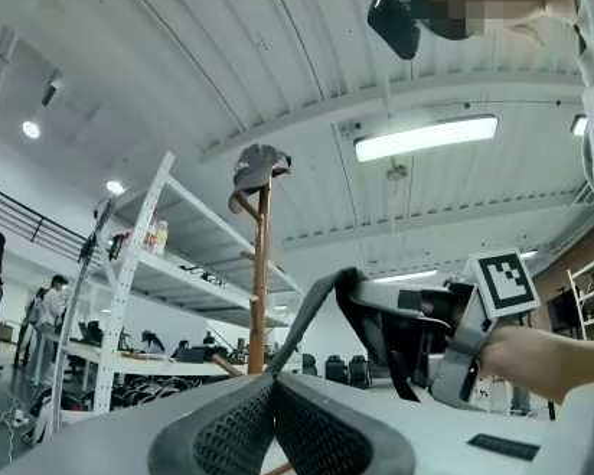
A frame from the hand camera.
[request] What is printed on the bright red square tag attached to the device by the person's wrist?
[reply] The tag isn't red; it is white with a black-and-white square pattern.
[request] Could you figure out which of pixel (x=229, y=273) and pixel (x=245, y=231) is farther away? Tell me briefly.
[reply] Looks like pixel (x=245, y=231).
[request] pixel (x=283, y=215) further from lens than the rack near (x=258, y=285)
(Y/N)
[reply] Y
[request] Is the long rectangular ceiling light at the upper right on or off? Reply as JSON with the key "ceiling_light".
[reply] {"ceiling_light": "on"}
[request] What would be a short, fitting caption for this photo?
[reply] Gripper at work in a busy workshop
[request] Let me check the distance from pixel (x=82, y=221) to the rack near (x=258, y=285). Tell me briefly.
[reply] It comes to 587 centimeters.
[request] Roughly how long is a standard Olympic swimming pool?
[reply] 50 metres
